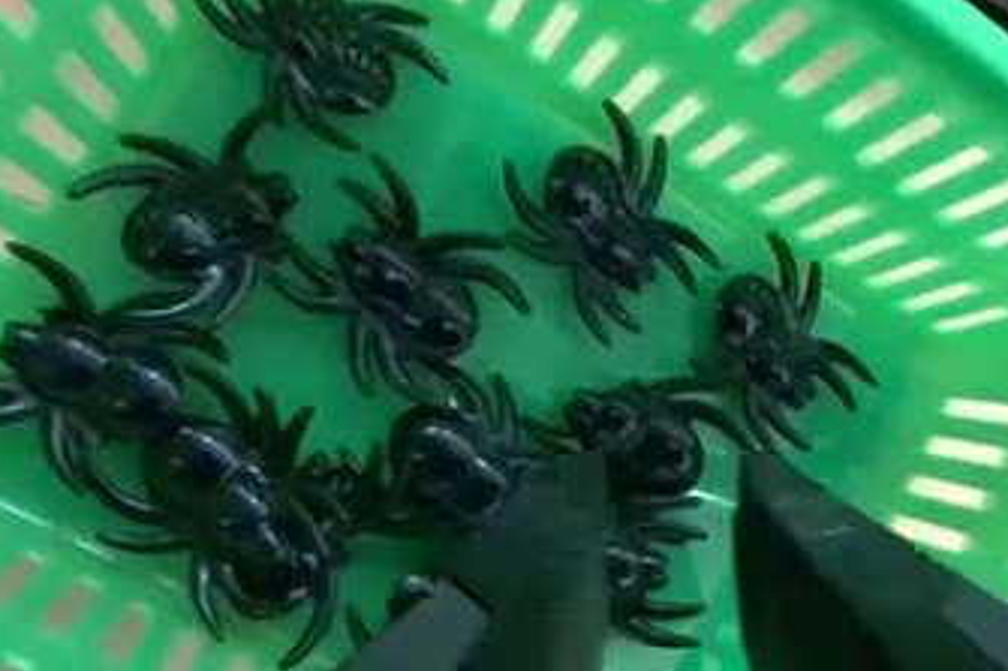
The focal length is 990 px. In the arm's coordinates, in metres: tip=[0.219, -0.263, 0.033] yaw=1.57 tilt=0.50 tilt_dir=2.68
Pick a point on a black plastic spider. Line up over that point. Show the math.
Black plastic spider: pixel (597, 230)
Where the gripper would land: (608, 492)
Gap right in the image ≈ -0.002 m
Gap up in the image ≈ 0.038 m
Image right, in the arm's axes = (cos(yaw), sin(yaw)) = (cos(1.57), sin(1.57)) = (0.001, 1.000)
Image up, in the arm's axes = (-sin(yaw), cos(yaw)) = (-1.000, 0.001)
Move = gap right * image right + gap up * image up = -0.002 * (0.001, 1.000) + 0.038 * (-1.000, 0.001) = (-0.038, -0.002) m
Target = tip + move = (0.219, -0.263) + (-0.038, -0.002) = (0.181, -0.265) m
Distance to move = sqrt((-0.038)^2 + (-0.002)^2) = 0.038 m
Lined up to begin with (within 0.02 m)? 0.038 >= 0.02, so no
